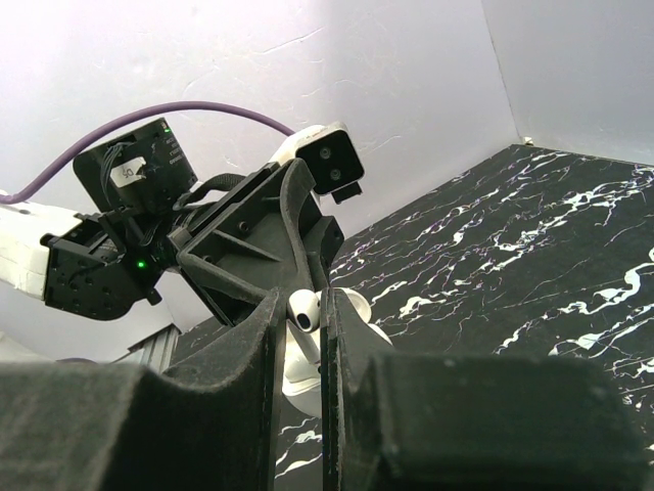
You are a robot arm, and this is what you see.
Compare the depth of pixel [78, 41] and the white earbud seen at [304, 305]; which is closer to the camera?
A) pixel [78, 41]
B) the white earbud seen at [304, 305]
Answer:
B) the white earbud seen at [304, 305]
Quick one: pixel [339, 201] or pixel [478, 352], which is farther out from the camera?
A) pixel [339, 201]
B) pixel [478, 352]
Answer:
B) pixel [478, 352]
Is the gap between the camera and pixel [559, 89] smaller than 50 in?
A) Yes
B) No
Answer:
A) Yes
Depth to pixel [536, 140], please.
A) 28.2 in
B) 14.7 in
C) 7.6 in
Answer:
A) 28.2 in
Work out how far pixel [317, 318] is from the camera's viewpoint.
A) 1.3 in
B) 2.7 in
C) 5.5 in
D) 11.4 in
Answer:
C) 5.5 in
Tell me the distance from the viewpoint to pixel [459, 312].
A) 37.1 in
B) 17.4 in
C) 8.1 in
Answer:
B) 17.4 in
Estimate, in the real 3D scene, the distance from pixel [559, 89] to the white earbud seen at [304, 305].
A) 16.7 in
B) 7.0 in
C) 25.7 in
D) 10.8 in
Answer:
C) 25.7 in
